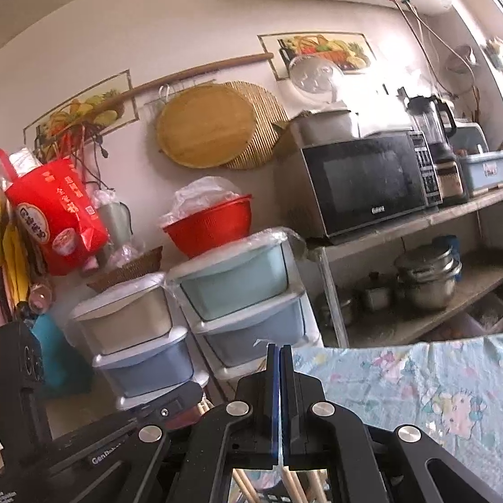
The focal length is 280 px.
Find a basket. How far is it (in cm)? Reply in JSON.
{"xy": [224, 223], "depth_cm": 71.2}
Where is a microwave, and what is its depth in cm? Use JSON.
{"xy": [334, 189], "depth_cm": 70.7}
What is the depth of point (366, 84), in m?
1.011
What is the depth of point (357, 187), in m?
0.722
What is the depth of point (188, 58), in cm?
82.9
